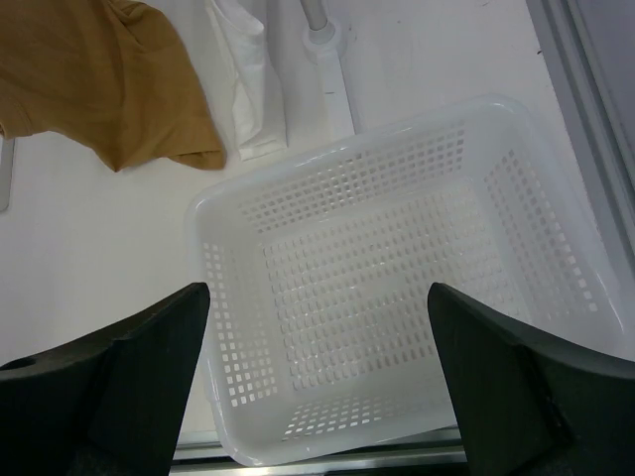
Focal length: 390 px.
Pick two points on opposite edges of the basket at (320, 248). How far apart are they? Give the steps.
Actual size ≈ 26.5 cm
Opposite edges: (349, 137), (438, 427)
Size in pixels = sqrt((438 - 349)^2 + (427 - 137)^2) = 303 px
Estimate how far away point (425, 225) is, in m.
0.44
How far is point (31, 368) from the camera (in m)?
0.07
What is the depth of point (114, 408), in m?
0.08
